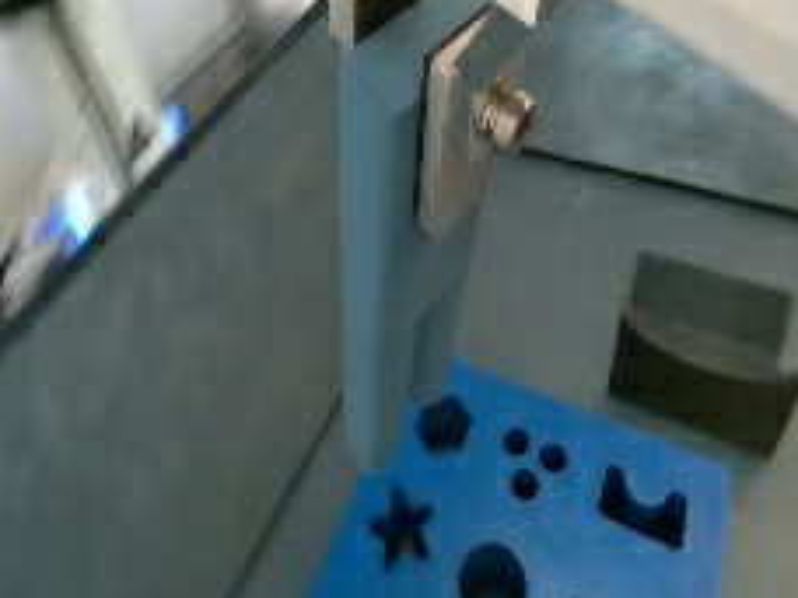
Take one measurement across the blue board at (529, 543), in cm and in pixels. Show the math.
Physical size ~ 24.6 cm
Endpoints: (334, 543), (722, 543)
Apparent size = 722 - 334 = 388 px
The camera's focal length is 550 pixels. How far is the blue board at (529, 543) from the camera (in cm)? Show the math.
Depth = focal length * physical size / apparent size = 550 * 24.6 / 388 = 34.9 cm
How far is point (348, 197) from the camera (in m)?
0.144
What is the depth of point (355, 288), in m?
0.164
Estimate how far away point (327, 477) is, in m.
0.463
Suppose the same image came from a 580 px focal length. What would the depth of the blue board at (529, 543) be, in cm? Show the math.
Depth = focal length * physical size / apparent size = 580 * 24.6 / 388 = 36.8 cm
